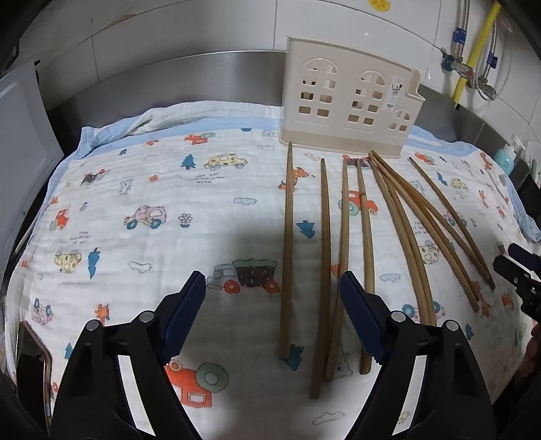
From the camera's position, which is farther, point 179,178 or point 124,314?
point 179,178

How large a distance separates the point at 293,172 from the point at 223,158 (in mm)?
85

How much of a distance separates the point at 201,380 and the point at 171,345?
6.9 centimetres

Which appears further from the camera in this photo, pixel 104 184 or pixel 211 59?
pixel 211 59

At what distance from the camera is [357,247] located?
17.2 cm

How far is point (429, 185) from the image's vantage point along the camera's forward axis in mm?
240

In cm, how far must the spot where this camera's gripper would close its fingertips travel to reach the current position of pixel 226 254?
4.8

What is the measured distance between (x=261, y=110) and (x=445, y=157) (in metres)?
0.384

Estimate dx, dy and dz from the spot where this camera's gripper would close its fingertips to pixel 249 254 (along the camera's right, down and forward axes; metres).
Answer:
(-0.018, -0.007, 0.032)

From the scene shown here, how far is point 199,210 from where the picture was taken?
7.33 inches

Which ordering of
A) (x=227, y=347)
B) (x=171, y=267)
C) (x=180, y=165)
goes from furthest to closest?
(x=180, y=165), (x=171, y=267), (x=227, y=347)

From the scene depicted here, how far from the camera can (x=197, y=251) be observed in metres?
0.160

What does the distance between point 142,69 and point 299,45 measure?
25.2 centimetres

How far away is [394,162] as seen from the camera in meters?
0.261

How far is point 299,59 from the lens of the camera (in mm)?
171

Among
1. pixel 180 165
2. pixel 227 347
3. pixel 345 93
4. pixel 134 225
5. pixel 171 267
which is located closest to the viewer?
pixel 227 347

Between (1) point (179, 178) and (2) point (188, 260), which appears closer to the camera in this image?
(2) point (188, 260)

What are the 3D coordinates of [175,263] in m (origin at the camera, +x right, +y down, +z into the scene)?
(-0.078, 0.036, 0.152)

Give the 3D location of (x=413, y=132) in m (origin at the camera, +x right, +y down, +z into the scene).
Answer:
(0.305, -0.188, 0.347)

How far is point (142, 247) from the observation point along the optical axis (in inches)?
6.17

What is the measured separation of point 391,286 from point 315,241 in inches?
3.07

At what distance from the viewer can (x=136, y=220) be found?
0.174 meters

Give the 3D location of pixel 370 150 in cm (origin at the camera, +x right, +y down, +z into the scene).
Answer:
(13.7, -9.6, 25.9)

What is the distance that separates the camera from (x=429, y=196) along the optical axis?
225 mm

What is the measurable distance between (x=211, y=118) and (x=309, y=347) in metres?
0.320

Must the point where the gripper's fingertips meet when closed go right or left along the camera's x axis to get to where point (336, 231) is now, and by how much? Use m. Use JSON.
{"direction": "right", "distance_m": 0.058}

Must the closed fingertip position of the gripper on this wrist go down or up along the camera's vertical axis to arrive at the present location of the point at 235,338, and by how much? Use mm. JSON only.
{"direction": "down", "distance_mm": 45}
